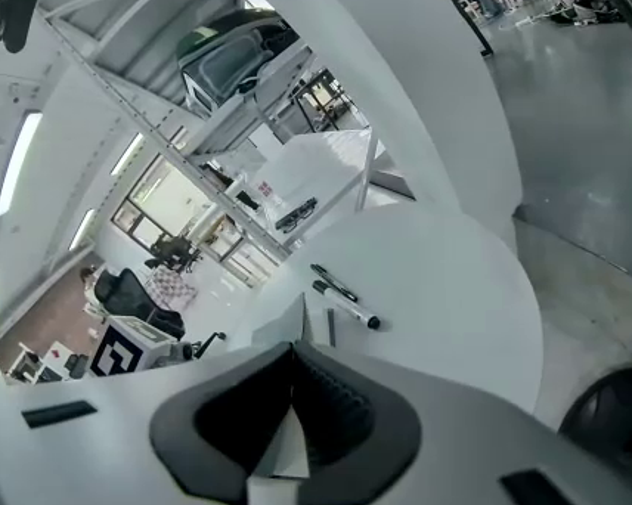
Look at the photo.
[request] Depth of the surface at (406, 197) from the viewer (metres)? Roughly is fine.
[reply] Around 1.19 m
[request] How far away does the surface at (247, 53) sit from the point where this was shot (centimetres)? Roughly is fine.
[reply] Around 44 cm
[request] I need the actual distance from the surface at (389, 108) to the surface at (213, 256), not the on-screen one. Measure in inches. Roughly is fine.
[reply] Around 75 in
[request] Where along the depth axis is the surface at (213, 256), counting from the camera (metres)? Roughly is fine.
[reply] Around 1.92 m
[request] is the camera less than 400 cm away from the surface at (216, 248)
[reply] Yes
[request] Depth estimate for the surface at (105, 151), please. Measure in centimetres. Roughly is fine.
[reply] Around 258 cm
